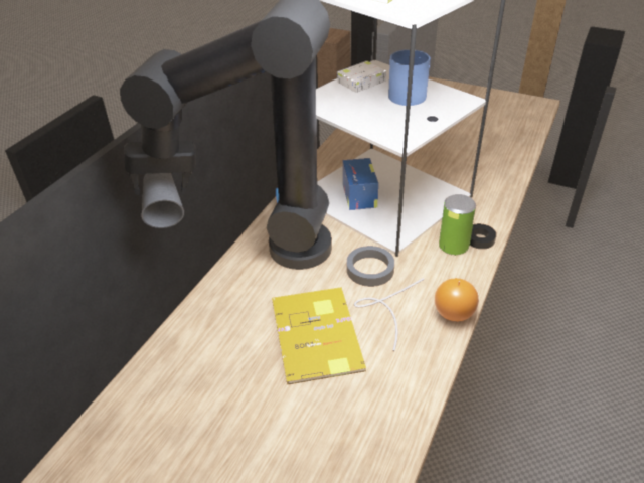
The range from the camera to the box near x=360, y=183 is 1.4 m.
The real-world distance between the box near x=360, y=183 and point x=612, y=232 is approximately 1.7 m.
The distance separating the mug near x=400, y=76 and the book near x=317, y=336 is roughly 0.6 m.
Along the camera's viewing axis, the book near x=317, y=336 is 1.2 m out.
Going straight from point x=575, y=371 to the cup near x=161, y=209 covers 1.5 m.
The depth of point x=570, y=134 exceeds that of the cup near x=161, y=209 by 1.3 m.
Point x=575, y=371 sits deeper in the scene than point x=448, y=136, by 0.4 m.
